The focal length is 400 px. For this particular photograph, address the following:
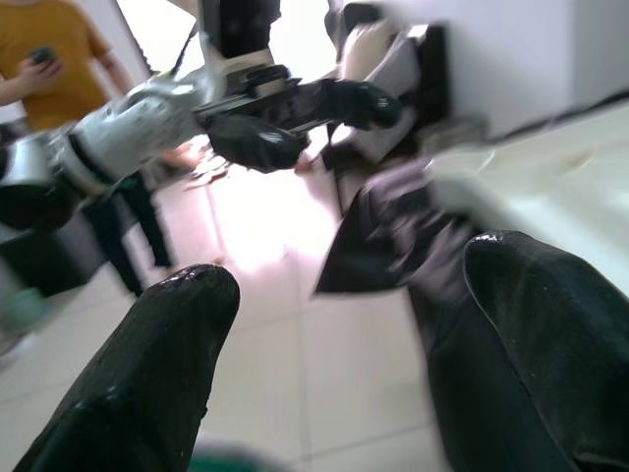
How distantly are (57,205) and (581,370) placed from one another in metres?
0.385

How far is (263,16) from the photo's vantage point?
0.769ft

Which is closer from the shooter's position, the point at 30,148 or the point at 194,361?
the point at 194,361

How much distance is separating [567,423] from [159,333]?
72 mm

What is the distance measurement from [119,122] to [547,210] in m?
0.364

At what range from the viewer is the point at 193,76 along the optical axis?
0.984 ft

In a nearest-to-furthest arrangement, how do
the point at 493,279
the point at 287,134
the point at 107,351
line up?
the point at 107,351 → the point at 493,279 → the point at 287,134

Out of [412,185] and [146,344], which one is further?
[412,185]

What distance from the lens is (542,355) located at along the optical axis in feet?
0.235

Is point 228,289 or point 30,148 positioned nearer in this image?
point 228,289

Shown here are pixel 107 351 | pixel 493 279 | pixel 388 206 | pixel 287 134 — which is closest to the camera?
pixel 107 351

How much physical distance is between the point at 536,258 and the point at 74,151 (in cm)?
36.5

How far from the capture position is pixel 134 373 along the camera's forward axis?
0.206 ft

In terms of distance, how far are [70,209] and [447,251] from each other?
1.107 feet

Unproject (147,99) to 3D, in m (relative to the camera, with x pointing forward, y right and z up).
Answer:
(0.319, -0.134, 0.106)

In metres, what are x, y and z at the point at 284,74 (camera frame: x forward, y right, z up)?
(0.251, -0.019, 0.099)

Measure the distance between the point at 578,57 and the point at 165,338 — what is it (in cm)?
109.5

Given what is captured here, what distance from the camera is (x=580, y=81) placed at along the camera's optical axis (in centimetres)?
89.9

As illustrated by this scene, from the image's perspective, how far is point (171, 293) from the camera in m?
0.078

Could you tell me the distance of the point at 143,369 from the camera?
64mm

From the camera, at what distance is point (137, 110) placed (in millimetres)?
321

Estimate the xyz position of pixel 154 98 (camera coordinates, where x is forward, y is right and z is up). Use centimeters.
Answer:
(31.6, -12.7, 10.5)

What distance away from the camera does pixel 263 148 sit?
19.3 cm
